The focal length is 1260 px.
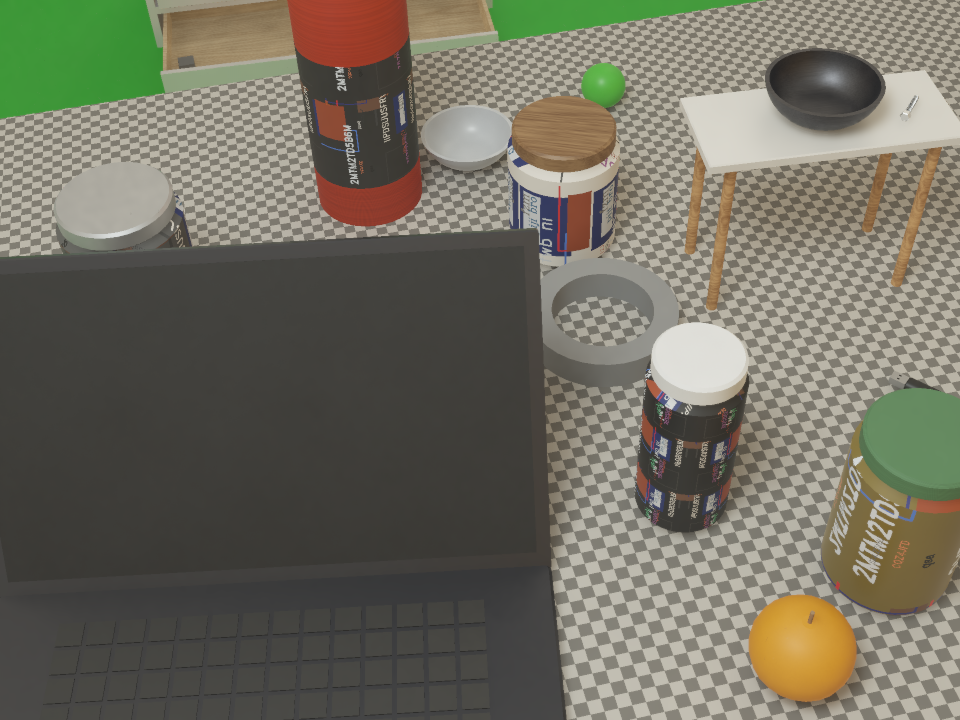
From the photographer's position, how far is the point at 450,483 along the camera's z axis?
0.779m

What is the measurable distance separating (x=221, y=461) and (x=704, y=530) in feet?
1.032

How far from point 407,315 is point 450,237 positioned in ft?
0.175

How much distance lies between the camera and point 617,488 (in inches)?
33.53

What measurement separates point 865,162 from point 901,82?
0.565 ft

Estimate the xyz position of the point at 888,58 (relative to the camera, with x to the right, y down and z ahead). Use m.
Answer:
(0.384, -0.283, 1.182)

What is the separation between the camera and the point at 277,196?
3.520 feet

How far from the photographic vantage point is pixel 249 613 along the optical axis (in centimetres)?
77.9

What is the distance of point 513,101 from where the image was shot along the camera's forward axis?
3.788 ft

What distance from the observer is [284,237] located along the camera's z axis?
1037 mm

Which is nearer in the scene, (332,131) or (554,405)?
(554,405)

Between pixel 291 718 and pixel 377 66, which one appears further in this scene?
pixel 377 66

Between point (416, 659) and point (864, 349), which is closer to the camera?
point (416, 659)

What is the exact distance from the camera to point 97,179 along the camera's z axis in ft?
2.888

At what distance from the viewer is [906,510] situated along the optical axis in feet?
2.292

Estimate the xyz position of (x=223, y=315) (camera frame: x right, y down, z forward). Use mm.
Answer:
(-152, -26, 745)

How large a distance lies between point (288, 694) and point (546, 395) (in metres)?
0.290
